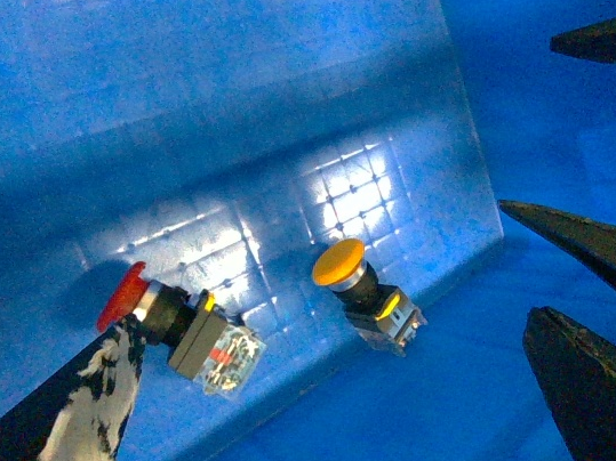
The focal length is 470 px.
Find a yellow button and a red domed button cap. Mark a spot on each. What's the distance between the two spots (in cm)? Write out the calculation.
Yellow button: at (338, 264), depth: about 27.8 cm
Red domed button cap: at (122, 304), depth: about 21.4 cm
Offset in the image plane: about 10.6 cm
Depth offset = 27.8 - 21.4 = 6.4 cm
Straight-line distance = sqrt(offset in the image plane^2 + depth offset^2) = sqrt(10.6^2 + 6.4^2) = 12.4 cm
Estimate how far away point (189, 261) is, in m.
0.26
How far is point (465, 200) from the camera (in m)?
0.37
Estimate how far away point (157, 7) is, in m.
0.25
